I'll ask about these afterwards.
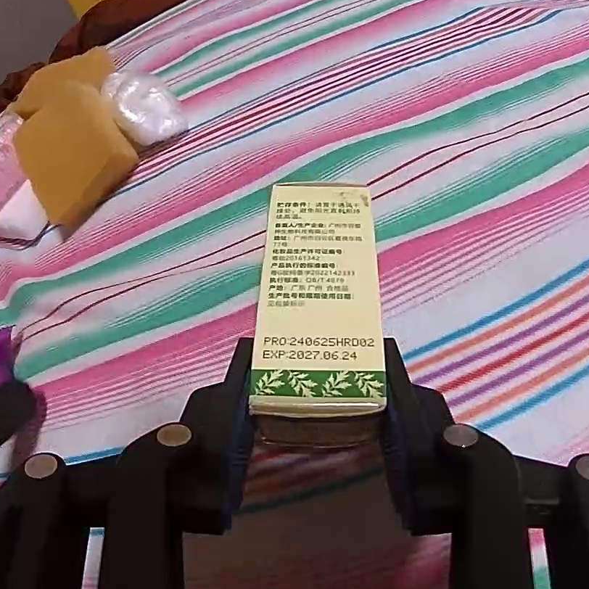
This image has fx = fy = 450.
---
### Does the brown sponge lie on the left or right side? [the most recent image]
Left

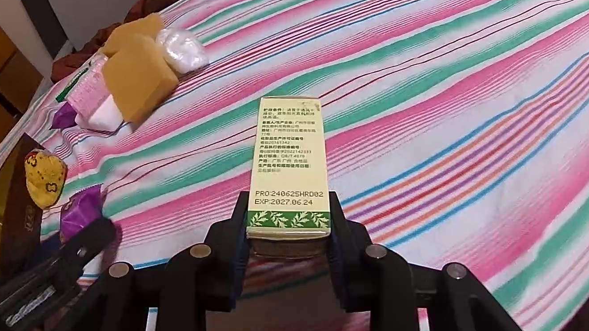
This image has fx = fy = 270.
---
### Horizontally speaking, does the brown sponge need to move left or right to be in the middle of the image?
Right

